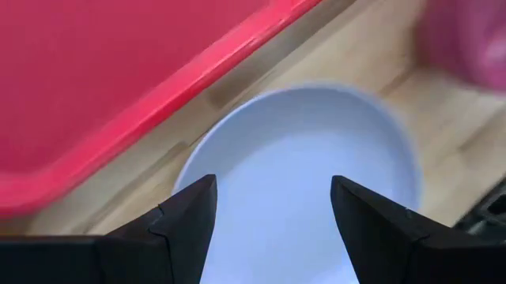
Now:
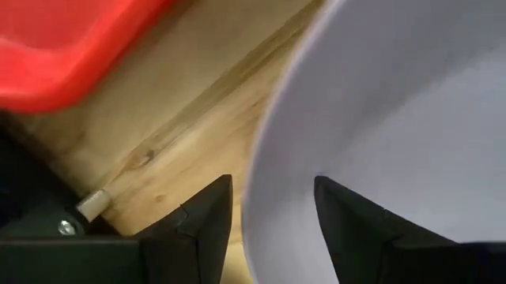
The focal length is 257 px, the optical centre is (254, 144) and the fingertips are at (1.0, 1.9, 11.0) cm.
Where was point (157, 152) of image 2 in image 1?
[92, 225]
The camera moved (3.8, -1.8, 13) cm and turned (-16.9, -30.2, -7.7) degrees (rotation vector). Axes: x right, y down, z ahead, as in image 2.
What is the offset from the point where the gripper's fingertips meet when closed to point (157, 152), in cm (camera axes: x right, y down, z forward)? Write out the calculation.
In image 1: (92, 225)
Lens distortion: small
With the camera's turn undone = (92, 225) rotated by (16.9, 30.2, 7.7) degrees = (245, 129)
Shift in x = 245 - 157 = 88 px
Pixels from centre = 245 - 254 = -9 px
Depth = (focal length * move right - pixels from centre * move ahead) / shift = (257 * 3.8 - (-9) * 13) / 88 = (976.6 - (-117)) / 88 = 1093.6 / 88 = 12.4 cm
Right of the camera = (x - centre x) * depth / focal length = (157 - 254) * 12.4 / 257 = -4.7 cm
Down from the camera = (y - centre y) * depth / focal length = (152 - 144) * 12.4 / 257 = 0.4 cm
Offset = (right, down, depth) - fingertips = (-4.7, 0.4, 12.4) - (1.0, 1.9, 11.0) = (-5.7, -1.5, 1.4) cm
Between the fingers? no
